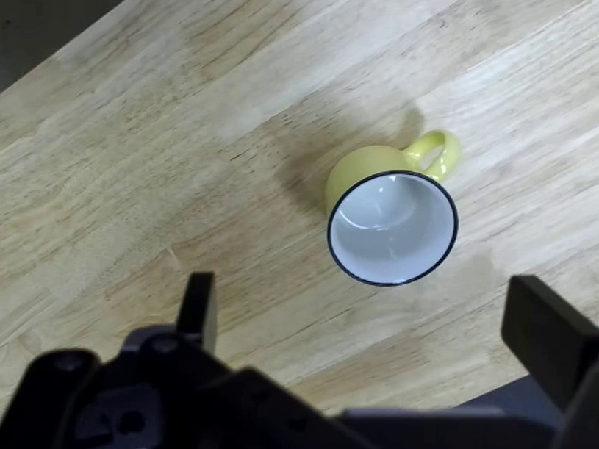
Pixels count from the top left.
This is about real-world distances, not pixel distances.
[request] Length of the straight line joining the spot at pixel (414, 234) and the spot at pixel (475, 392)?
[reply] Approximately 239 mm.
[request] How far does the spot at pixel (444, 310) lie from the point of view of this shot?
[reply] Depth: 545 mm.
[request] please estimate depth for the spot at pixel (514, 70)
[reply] Its depth is about 447 mm.
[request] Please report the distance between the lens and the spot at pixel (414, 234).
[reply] Approximately 460 mm.
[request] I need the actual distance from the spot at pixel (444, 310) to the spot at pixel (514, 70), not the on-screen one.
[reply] The distance is about 232 mm.
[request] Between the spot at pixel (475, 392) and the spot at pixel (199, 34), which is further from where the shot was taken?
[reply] My answer is the spot at pixel (475, 392).
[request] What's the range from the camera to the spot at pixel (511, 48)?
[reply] Somewhere near 439 mm.
